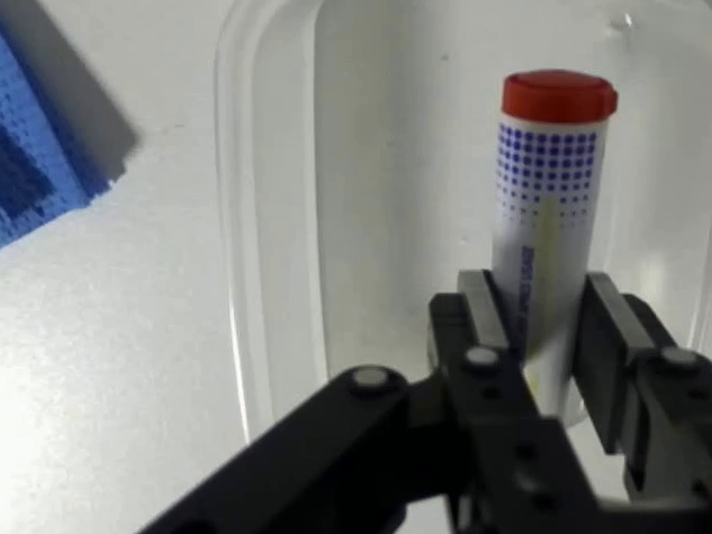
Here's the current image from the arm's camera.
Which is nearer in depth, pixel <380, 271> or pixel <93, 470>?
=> pixel <380, 271>
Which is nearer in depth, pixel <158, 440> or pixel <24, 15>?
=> pixel <24, 15>
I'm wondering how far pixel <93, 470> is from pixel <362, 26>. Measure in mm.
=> 173mm
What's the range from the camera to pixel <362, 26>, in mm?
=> 209mm
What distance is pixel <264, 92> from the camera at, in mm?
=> 218mm
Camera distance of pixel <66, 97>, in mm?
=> 221mm
